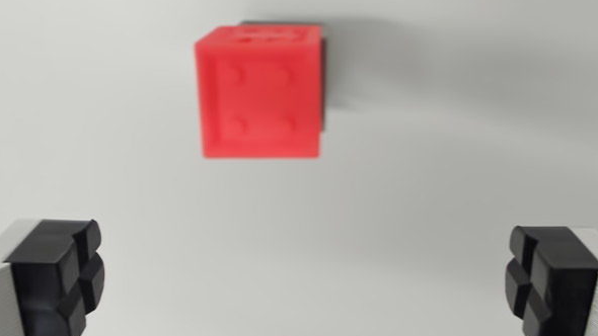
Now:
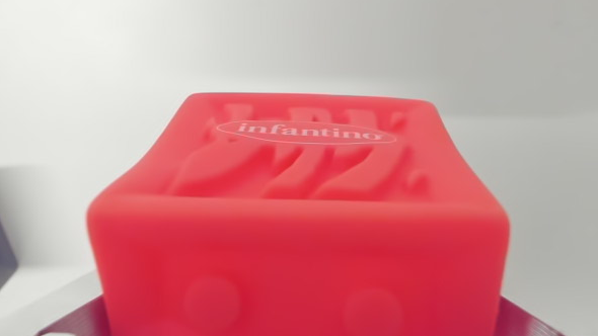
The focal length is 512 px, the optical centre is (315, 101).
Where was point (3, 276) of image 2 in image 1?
[323, 105]
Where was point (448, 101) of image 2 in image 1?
out of view
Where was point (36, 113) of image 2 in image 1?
out of view
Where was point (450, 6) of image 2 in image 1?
out of view
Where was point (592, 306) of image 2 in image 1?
out of view
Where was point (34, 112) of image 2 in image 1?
out of view
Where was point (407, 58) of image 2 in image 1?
out of view
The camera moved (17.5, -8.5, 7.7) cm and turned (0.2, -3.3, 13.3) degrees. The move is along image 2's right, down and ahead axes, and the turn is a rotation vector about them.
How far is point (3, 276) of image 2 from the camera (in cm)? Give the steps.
In image 1: (323, 105)
Lens distortion: small
With the camera's turn undone = (323, 105) rotated by (-0.2, 3.3, -13.3) degrees = (353, 101)
Shift in x = 353 - 3 = 350 px
Pixels from centre = 353 - 315 = 38 px
Depth = (focal length * move right - pixels from centre * move ahead) / shift = (512 * 17.5 - 38 * 7.7) / 350 = (8960 - 292.6) / 350 = 8667.4 / 350 = 24.8 cm
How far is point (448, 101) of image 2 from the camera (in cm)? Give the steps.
In image 1: out of view, so can't triangulate
Depth by eye ≈ 23.5 cm
